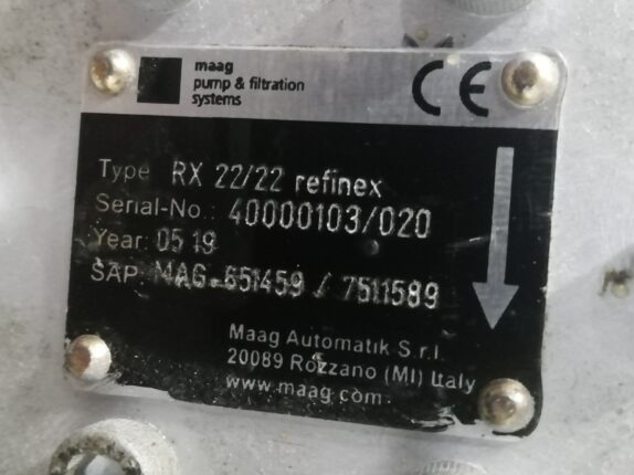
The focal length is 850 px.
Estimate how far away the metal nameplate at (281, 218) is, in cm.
13.9
